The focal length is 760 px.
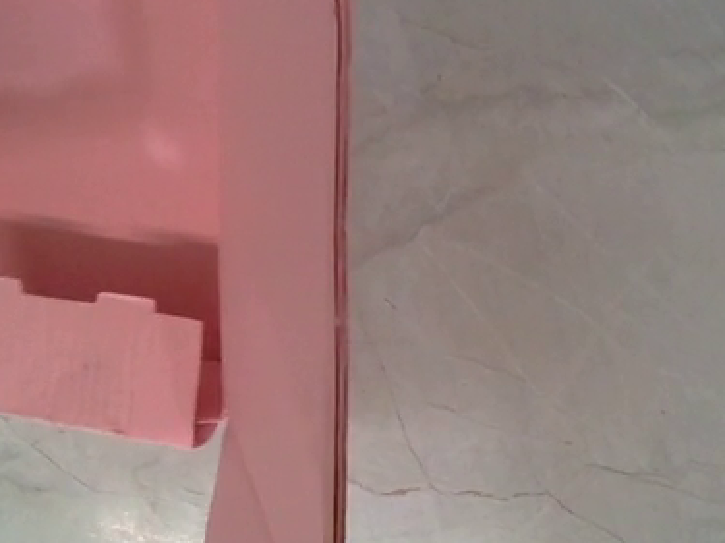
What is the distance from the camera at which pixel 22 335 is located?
0.730 feet

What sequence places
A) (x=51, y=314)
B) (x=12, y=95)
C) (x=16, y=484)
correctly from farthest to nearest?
(x=16, y=484), (x=12, y=95), (x=51, y=314)

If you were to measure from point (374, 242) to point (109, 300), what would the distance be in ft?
0.274

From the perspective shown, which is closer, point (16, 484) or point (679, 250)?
point (679, 250)

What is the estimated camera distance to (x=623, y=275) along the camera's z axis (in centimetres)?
22.8

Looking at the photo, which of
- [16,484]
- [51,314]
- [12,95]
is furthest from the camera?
[16,484]

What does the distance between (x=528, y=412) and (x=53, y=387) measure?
14.5 cm

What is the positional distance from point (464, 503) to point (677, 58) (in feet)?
0.479

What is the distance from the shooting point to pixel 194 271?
24.5 cm

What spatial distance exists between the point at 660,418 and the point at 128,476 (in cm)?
17.9

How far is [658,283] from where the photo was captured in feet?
0.742

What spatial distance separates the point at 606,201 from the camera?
22.9cm

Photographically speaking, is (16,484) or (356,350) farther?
(16,484)

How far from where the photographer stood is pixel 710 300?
224 mm

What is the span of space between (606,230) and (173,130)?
0.442 ft

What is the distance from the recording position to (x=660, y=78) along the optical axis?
0.225m

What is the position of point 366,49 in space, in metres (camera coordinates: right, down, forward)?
(0.001, -0.069, 0.242)

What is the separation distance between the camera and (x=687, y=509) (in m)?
0.226

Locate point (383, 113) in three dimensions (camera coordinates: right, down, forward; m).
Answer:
(0.006, -0.049, 0.241)

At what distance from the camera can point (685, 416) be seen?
22.6 centimetres

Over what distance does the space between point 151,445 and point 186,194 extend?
0.091 metres

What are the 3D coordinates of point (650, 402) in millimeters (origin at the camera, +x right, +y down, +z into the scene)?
(85, 39, 228)
